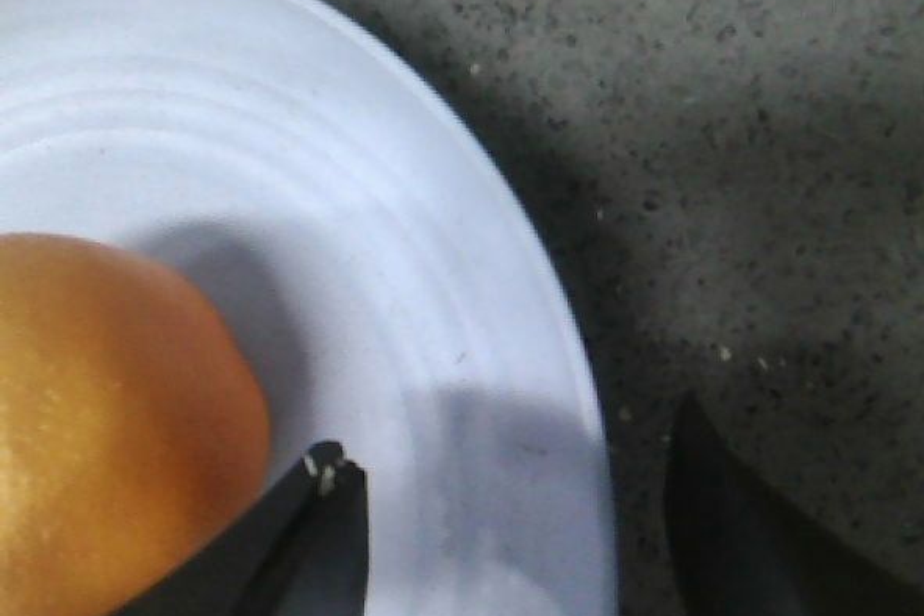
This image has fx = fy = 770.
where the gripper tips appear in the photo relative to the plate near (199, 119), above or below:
Below.
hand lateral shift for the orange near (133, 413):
6 centimetres left.
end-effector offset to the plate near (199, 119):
6 centimetres left / 5 centimetres up / 6 centimetres forward.
